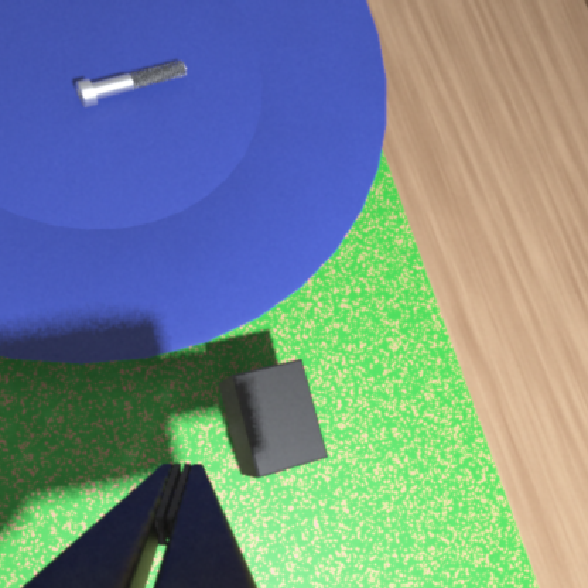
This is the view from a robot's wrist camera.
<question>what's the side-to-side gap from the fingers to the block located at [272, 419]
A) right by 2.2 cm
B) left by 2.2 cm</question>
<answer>A</answer>
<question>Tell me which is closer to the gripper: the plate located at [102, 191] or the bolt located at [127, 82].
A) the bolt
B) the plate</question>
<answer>B</answer>
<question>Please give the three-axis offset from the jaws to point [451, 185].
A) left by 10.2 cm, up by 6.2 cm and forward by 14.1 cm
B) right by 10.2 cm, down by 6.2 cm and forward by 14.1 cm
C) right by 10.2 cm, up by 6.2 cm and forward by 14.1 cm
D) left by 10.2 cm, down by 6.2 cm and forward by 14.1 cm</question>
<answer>C</answer>
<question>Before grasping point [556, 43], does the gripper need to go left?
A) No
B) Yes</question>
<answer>A</answer>
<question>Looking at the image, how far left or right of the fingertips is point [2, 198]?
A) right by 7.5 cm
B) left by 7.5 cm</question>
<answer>B</answer>
